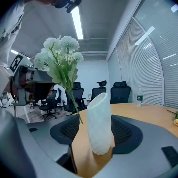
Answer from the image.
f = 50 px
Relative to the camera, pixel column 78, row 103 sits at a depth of 148.5 centimeters.
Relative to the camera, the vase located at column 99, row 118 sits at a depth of 9.3 centimeters.
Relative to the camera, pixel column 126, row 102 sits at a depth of 94.8 centimeters.
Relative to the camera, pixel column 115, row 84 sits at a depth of 129.8 centimeters.
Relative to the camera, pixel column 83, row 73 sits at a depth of 280.4 centimeters.
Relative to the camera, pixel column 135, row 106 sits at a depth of 43.1 centimeters.
